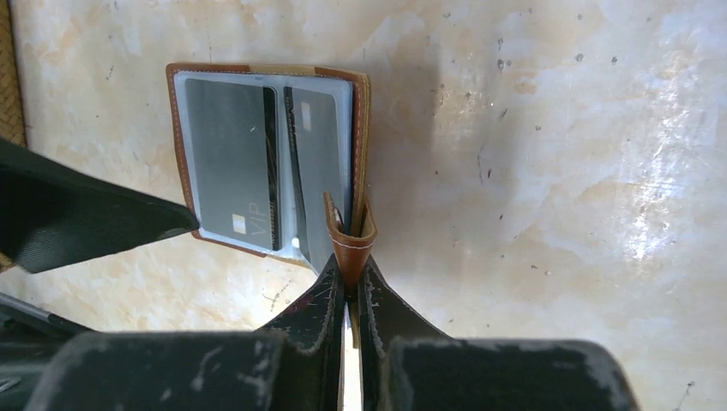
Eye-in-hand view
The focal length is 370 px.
How far to the side of the end effector does the credit cards at pixel (226, 145) lie? Measure in centimetres. Left by 6.5 centimeters
Teleop check — nudging the hand 7 centimeters forward, would it still be short of the card holder at pixel (361, 128)? No
Determine the axial distance between the fingertips and the credit cards at pixel (226, 145). Measure in centimetres. 6.5 centimeters
Exercise: find the lateral displacement from the fingertips to the card holder at pixel (361, 128). Measure in centimetres. Right by 0.3 centimeters
